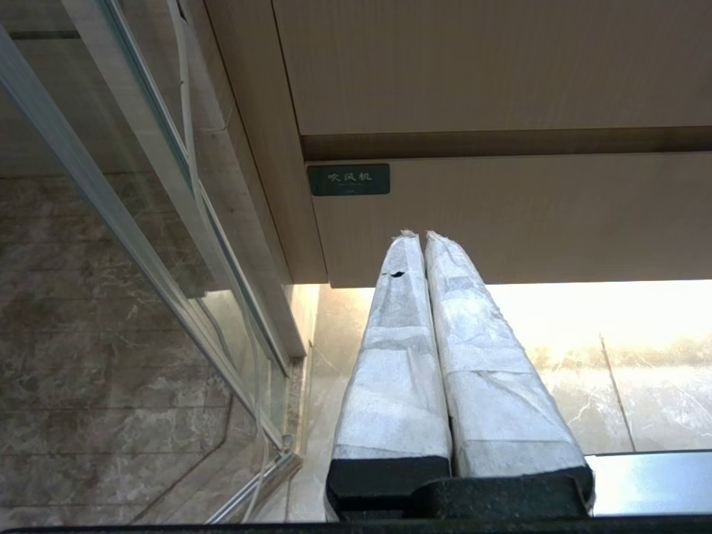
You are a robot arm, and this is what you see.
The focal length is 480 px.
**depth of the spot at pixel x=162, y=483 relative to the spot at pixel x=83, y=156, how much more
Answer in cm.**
45.8

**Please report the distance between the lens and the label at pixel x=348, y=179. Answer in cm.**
60.3

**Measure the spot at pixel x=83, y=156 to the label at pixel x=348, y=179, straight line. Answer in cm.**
33.8

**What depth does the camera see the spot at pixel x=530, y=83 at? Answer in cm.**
48.9

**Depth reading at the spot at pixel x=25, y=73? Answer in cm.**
26.4

